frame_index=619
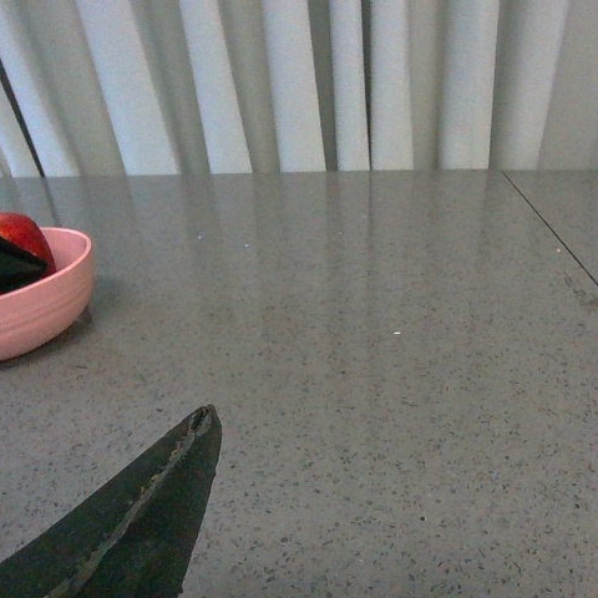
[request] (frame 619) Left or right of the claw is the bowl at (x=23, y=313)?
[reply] Left.
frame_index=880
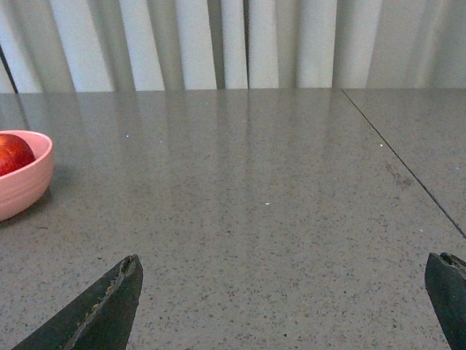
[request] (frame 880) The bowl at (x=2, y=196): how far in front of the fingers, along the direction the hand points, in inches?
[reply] Roughly 6.9 inches.
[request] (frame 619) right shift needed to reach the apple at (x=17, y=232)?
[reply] No.
